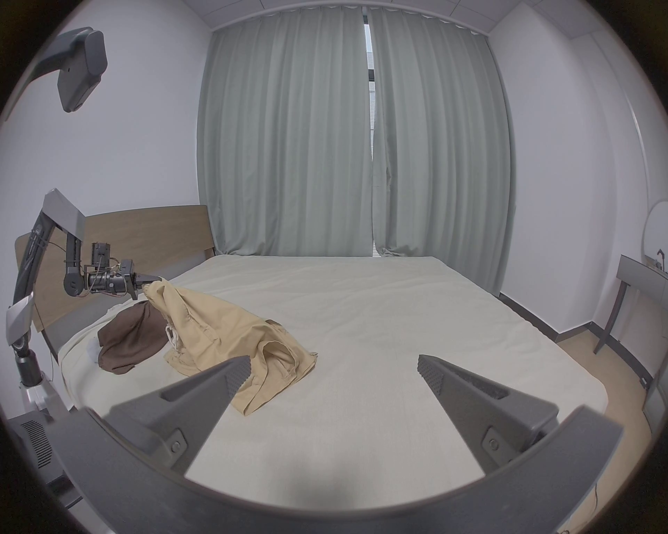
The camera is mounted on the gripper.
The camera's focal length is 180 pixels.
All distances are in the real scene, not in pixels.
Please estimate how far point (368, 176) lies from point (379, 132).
357 millimeters
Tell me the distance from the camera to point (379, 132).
1140 millimeters
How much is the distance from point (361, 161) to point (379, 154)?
143 millimeters
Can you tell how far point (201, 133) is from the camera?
1138 millimeters
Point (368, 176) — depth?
1264 millimeters
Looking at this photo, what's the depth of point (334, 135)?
1176 millimeters
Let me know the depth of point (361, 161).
1235 millimeters
